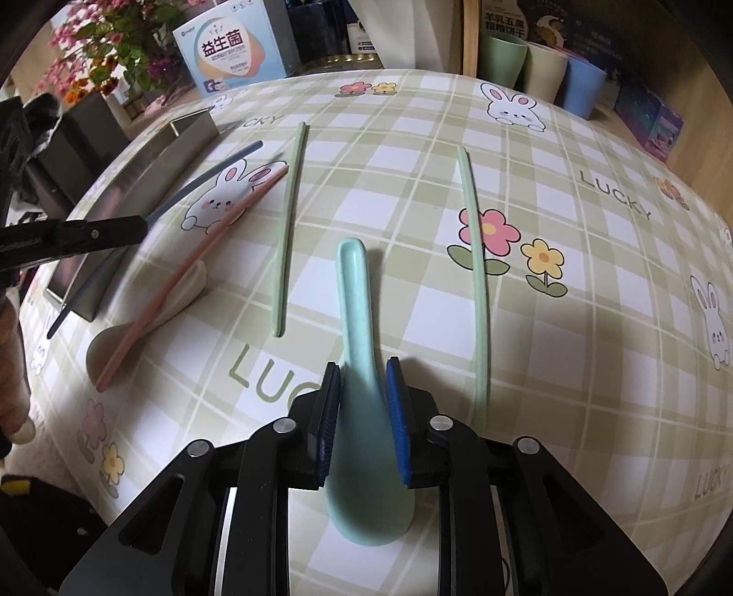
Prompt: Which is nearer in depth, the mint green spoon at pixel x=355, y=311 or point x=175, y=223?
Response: mint green spoon at pixel x=355, y=311

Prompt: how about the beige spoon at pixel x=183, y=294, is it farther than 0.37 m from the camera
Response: no

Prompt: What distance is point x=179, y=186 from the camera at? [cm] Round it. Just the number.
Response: 23

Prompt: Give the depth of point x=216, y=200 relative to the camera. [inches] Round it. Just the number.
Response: 8

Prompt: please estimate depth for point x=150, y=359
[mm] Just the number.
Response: 147

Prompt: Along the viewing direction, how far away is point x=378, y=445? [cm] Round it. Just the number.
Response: 11

